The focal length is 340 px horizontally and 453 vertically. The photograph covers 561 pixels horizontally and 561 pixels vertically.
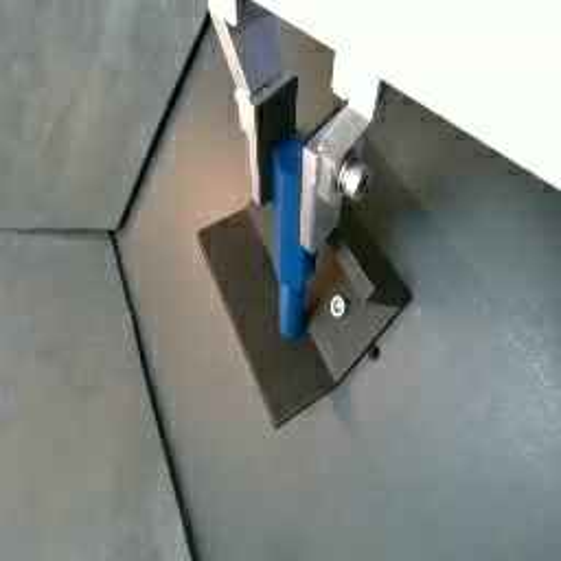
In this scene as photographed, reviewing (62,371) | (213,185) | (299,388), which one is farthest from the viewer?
(62,371)

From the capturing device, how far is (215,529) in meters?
0.269

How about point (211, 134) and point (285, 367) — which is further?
point (211, 134)

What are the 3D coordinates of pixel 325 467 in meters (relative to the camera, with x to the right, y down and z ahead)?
(0.031, 0.087, 0.210)

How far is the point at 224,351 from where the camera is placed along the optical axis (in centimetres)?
27.6

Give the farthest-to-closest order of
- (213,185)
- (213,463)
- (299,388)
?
(213,185) → (213,463) → (299,388)

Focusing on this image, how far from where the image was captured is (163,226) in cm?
34.6

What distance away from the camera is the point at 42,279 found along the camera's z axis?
1.269 feet

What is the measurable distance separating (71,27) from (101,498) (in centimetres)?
33.2

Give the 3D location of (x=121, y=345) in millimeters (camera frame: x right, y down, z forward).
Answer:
(-158, 51, 353)

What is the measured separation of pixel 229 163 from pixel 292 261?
0.144 meters

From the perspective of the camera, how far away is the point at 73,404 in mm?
327

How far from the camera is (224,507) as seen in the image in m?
0.264

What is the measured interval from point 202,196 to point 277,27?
0.120 meters

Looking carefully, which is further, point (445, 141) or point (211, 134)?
point (211, 134)

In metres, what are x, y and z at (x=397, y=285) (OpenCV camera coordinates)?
(0.063, 0.002, 0.174)

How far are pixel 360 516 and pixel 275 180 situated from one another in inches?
5.85

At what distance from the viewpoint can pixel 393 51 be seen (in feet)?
0.231

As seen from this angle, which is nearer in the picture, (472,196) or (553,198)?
(553,198)

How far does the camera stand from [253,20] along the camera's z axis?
11.9 centimetres

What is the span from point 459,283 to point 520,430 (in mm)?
55

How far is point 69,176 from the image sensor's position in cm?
38.4

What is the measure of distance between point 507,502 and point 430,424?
38 mm
